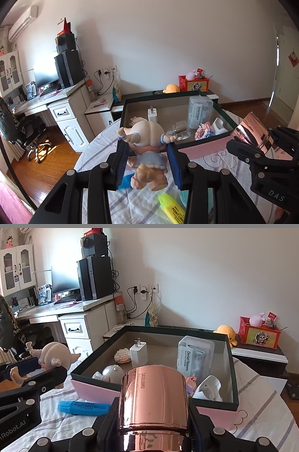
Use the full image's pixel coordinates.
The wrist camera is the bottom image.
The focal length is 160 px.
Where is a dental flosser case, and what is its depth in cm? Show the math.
Pixel: (194, 355)
Opposite edges: (177, 357), (211, 363)
Apparent size = √((211 - 177)² + (363 - 357)²) = 35 px
Physical size ≈ 5.9 cm
Distance from the camera = focal length × physical size / apparent size = 160 × 5.9 / 35 = 27.0 cm
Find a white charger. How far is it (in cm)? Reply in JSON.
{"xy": [138, 353], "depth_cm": 33.0}
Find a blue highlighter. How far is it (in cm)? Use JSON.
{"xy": [82, 406], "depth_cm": 25.1}
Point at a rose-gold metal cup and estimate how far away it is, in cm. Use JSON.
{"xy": [153, 399], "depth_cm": 8.8}
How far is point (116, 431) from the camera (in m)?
0.084
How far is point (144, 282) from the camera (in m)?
1.299
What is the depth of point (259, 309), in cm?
107.9
